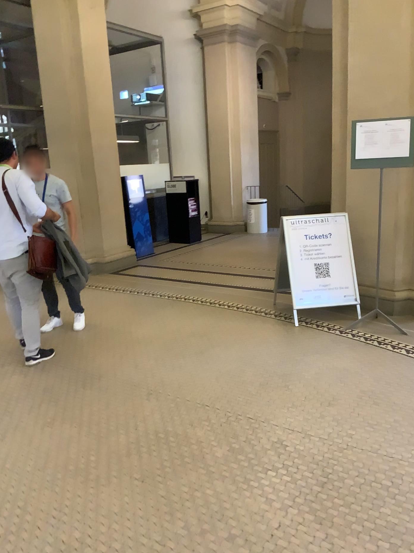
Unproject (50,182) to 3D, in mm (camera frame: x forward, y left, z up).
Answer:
(3933, 1294, 774)

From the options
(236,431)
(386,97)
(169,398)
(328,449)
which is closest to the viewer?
(328,449)

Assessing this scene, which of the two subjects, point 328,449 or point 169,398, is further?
point 169,398

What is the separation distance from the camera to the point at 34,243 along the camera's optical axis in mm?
3678

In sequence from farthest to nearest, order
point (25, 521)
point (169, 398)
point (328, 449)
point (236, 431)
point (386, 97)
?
1. point (386, 97)
2. point (169, 398)
3. point (236, 431)
4. point (328, 449)
5. point (25, 521)

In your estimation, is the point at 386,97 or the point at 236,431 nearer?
the point at 236,431

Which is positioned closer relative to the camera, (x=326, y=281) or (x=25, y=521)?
(x=25, y=521)

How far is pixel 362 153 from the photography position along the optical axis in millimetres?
4042

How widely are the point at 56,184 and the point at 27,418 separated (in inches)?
74.9

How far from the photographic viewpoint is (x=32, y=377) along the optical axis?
367 cm

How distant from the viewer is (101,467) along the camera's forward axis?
2.53 metres

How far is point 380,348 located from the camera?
387cm

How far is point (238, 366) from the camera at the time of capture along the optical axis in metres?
3.68

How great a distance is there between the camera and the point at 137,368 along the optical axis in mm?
3721

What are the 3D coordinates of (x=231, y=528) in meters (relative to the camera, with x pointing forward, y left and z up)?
(2.07, -0.11, -1.08)

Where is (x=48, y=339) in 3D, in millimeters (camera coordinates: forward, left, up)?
(4410, 1466, -583)

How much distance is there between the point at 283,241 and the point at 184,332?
1368 mm

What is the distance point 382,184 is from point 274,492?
10.7 ft

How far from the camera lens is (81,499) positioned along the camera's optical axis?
2297 millimetres

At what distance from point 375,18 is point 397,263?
218 cm

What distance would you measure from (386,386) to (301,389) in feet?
1.85

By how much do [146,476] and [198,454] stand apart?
1.01ft

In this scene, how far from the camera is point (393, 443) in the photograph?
2.60 meters
